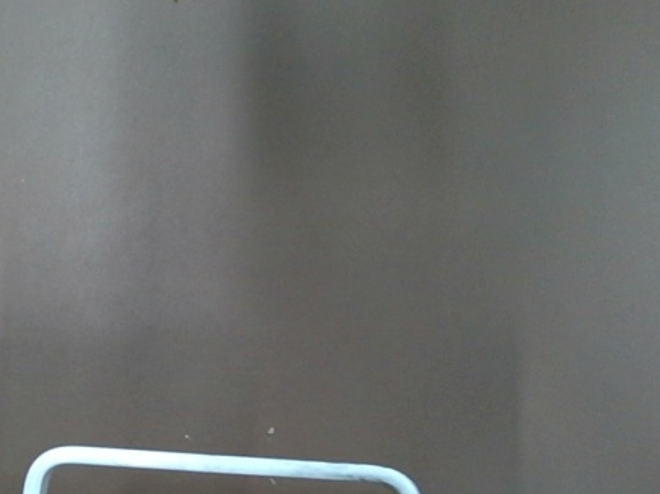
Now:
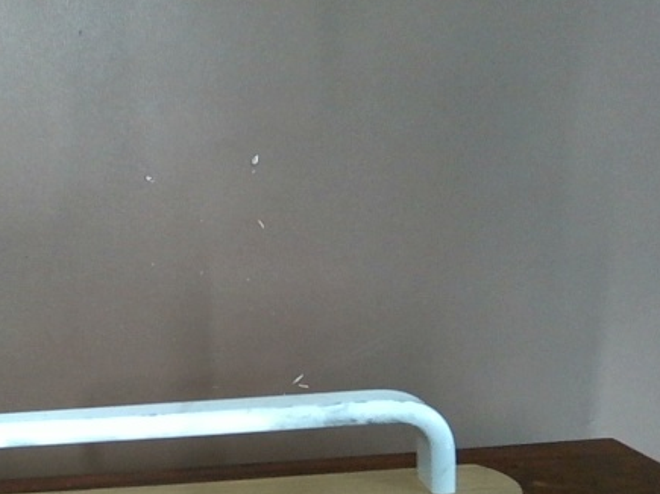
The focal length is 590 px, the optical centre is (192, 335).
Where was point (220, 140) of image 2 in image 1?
[245, 413]
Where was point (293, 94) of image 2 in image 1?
[302, 385]
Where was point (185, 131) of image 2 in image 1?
[219, 404]
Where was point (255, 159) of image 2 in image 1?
[270, 430]
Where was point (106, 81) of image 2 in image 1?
[164, 363]
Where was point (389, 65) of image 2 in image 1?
[373, 372]
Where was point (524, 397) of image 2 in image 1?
out of view
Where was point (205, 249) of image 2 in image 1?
out of view
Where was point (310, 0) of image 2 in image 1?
[316, 323]
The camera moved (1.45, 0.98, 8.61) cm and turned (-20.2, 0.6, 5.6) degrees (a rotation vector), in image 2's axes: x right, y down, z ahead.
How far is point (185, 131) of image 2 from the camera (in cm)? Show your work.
Match in image 1: (219, 404)
Lens distortion: small
With the camera's turn undone = (219, 404) rotated by (20.2, -0.6, -5.6) degrees = (210, 191)
Parallax in y = 191 - 131 = 60 px
Pixels from centre = 191 - 335 = -144 px
Depth = (focal length · move down - pixels from centre · move ahead) / parallax = (590 · 0.98 - (-144) · 8.61) / 60 = (578.2 - (-1239.84)) / 60 = 1818.04 / 60 = 30.3 cm
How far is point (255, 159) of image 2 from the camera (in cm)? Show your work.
Match in image 1: (270, 430)
Lens distortion: small
With the camera's turn undone = (270, 430) rotated by (20.2, -0.6, -5.6) degrees = (263, 212)
Parallax in y = 212 - 159 = 53 px
Pixels from centre = 212 - 335 = -123 px
Depth = (focal length · move down - pixels from centre · move ahead) / parallax = (590 · 0.98 - (-123) · 8.61) / 53 = (578.2 - (-1059.03)) / 53 = 1637.23 / 53 = 30.9 cm
